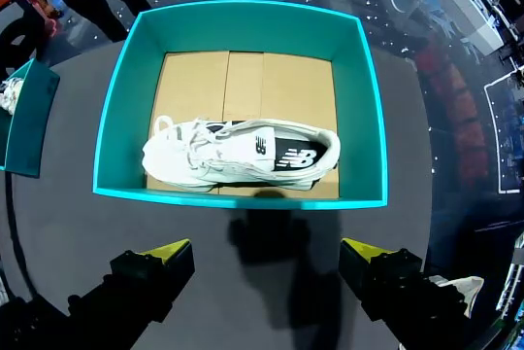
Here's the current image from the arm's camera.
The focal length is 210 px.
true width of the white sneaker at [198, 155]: 7.5cm
